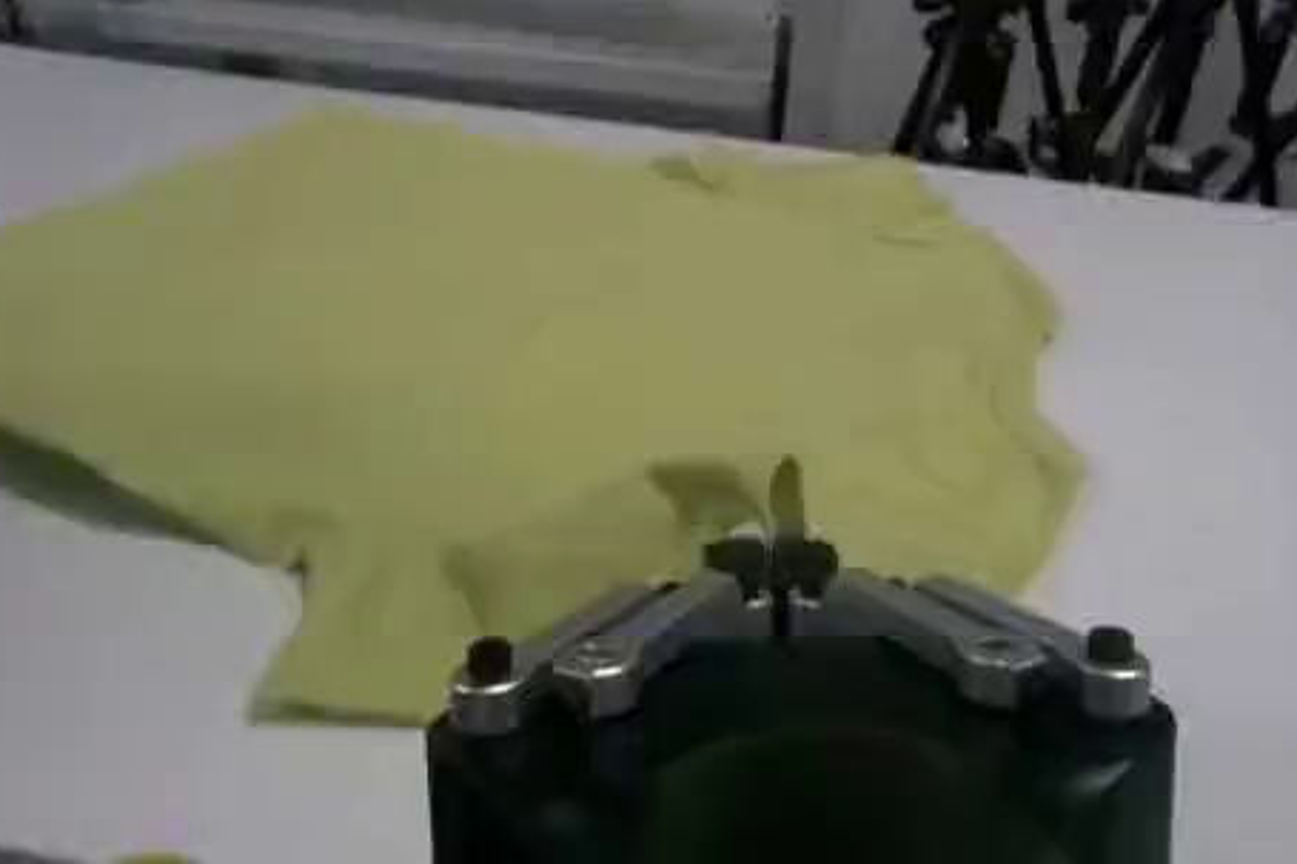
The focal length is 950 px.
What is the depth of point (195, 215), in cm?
50.0
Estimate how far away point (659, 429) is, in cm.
36.4
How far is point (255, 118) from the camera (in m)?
0.661
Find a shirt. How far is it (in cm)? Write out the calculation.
Location: (508, 355)
Edge pixels: (75, 481), (1030, 269)
Size in the image = √((1030 - 75)² + (481 - 269)²) = 978 px
Physical size ≈ 44.5 cm
Distance = focal length × physical size / size in the image = 950 × 44.5 / 978 = 43.2 cm
